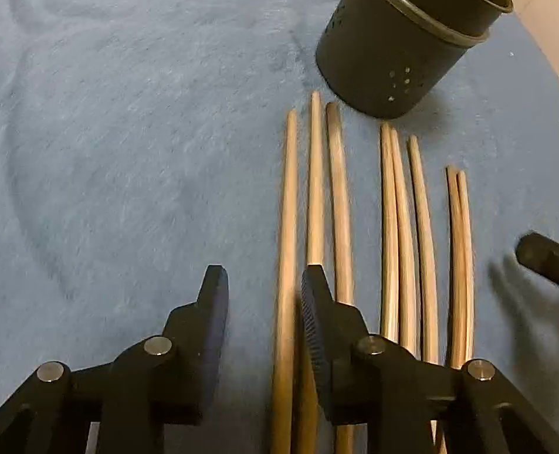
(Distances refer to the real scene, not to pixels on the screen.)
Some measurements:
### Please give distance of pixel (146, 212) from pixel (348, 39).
0.127 meters or so.

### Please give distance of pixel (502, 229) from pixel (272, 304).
0.160 meters or so.

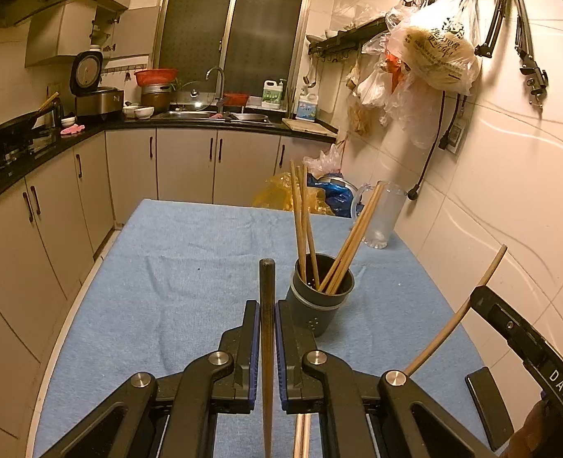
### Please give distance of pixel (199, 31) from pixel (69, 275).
1.888 meters or so.

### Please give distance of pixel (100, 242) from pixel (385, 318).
1.611 meters or so.

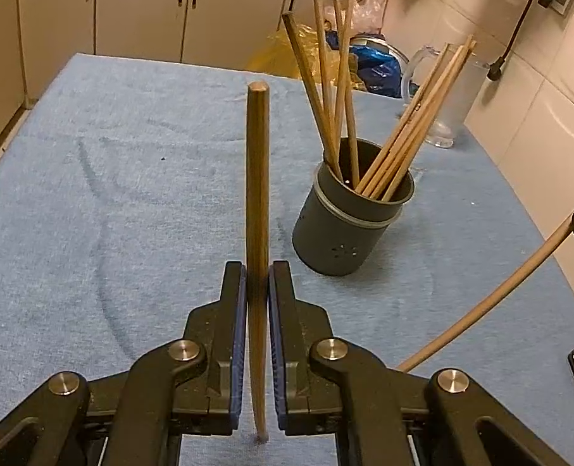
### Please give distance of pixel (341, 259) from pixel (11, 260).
0.284 meters or so.

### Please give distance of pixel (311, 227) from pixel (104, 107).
0.308 meters or so.

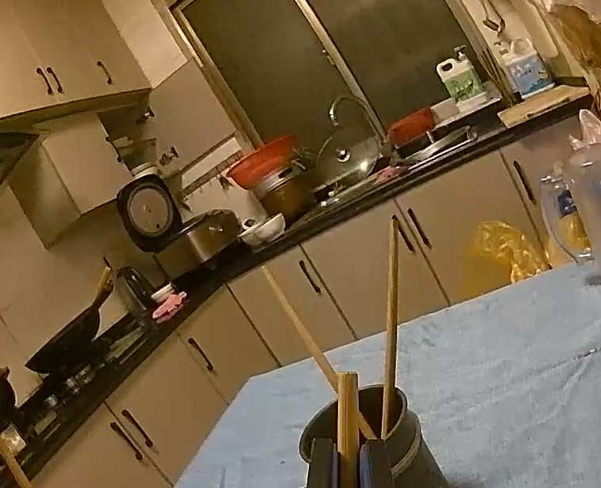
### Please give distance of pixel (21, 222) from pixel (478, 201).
1.698 meters or so.

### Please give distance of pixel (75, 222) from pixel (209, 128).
0.779 meters or so.

